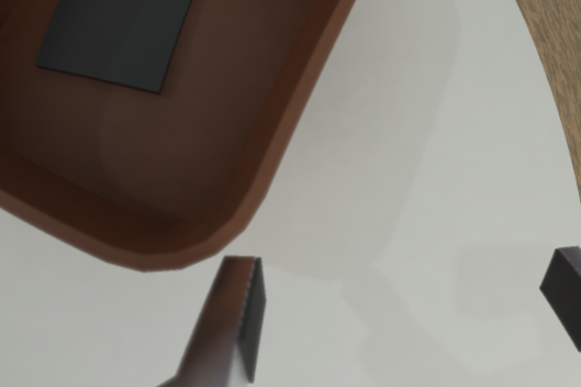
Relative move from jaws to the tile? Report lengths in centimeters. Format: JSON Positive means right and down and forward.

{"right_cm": -10.8, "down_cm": -7.2, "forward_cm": 6.2}

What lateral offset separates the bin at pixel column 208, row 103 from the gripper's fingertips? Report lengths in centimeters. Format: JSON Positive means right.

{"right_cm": -7.2}

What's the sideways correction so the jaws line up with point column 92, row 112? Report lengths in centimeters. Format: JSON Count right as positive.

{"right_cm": -11.7}

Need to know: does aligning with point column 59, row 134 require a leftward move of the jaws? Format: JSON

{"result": true}

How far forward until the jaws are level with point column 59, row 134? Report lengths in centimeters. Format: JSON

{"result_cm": 4.0}

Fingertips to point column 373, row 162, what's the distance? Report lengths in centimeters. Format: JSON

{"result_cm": 8.1}

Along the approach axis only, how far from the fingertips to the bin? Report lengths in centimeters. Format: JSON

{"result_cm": 6.4}

